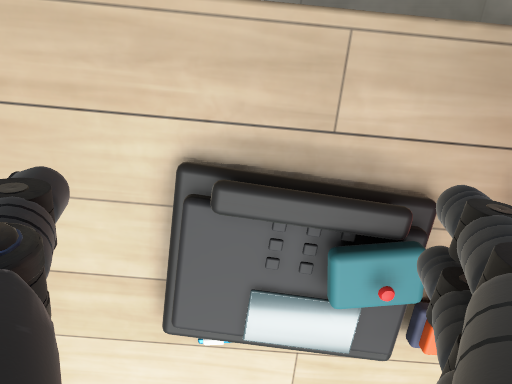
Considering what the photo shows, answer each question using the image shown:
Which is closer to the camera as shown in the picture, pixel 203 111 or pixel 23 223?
pixel 23 223

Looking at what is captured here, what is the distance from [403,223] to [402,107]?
0.550ft

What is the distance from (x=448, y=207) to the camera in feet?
0.46

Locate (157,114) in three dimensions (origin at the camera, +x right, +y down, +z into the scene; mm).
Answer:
(-144, -113, 500)

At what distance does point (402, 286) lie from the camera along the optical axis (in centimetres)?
45.9

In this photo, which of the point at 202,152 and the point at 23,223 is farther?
the point at 202,152

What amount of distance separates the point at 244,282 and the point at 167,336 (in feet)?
0.78

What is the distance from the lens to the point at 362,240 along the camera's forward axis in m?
0.49

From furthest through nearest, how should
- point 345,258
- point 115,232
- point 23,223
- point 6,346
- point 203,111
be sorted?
point 115,232 → point 203,111 → point 345,258 → point 23,223 → point 6,346

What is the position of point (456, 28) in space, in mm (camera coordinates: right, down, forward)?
(268, -219, 458)

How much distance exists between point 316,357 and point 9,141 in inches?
25.18

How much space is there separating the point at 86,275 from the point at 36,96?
301 millimetres

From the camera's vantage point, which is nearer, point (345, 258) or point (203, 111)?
point (345, 258)

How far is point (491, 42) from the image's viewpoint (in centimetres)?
46.4

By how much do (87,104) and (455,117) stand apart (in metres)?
0.53

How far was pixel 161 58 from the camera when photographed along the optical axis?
18.66 inches

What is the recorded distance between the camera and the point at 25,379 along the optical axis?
2.25 inches

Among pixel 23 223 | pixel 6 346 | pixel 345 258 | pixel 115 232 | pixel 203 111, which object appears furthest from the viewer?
pixel 115 232

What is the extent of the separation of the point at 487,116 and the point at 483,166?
0.249 feet

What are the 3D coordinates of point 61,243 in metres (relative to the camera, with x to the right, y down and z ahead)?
(-0.326, 0.086, 0.574)

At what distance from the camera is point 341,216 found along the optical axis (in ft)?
1.51

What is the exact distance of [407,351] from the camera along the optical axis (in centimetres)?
64.7

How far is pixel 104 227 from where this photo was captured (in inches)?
22.16
